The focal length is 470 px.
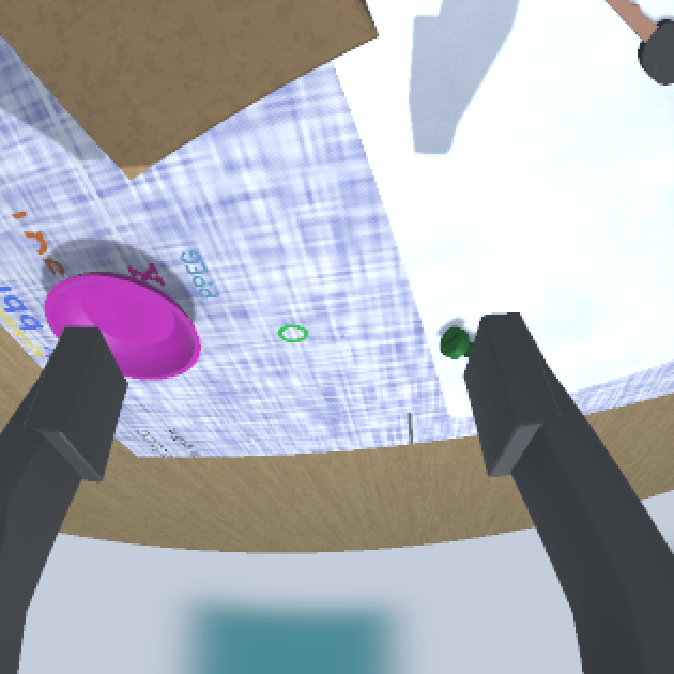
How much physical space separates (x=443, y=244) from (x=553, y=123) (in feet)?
0.21

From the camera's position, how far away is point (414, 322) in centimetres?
22.5

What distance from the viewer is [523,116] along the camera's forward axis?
13.7cm

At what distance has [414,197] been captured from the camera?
0.538ft

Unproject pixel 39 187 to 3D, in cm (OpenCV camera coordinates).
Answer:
(-11.9, -5.6, 15.6)

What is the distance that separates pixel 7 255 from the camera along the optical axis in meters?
0.18

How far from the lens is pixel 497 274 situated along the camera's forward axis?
0.646 ft

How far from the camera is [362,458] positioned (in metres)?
2.32

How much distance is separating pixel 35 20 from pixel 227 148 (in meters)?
0.09

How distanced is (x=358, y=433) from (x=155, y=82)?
0.27 meters

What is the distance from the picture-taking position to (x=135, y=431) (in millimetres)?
324

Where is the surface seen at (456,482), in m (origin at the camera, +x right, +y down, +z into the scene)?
(0.710, 0.882, 2.692)

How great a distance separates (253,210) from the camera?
6.70 inches
